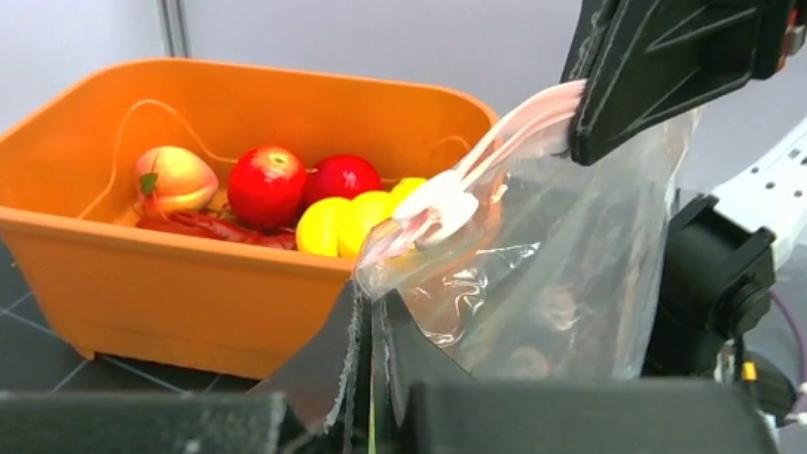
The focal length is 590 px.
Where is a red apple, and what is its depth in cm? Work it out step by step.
Location: (269, 177)
Edges: (228, 188), (303, 188)
Span in the image = 303 - 228 = 75 px
Physical span ≈ 7.4 cm
Distance = focal length × physical span / span in the image = 590 × 7.4 / 75 = 58.2 cm
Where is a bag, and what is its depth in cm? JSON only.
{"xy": [520, 256], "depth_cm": 18.2}
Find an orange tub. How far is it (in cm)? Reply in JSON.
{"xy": [186, 301], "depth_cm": 39.6}
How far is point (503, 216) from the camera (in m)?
0.171
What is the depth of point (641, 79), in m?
0.177
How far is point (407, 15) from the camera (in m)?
0.758
